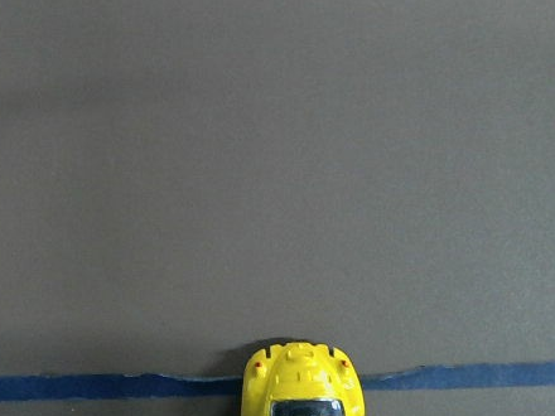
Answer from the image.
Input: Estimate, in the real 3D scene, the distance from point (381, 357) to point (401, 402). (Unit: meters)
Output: about 0.020 meters
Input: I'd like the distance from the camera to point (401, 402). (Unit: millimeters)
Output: about 238 millimeters
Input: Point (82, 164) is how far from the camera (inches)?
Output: about 9.2 inches
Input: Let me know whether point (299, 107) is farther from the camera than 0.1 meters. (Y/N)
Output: Y
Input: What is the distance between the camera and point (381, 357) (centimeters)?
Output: about 23.8 centimeters
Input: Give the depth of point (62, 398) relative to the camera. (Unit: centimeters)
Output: about 22.7 centimeters
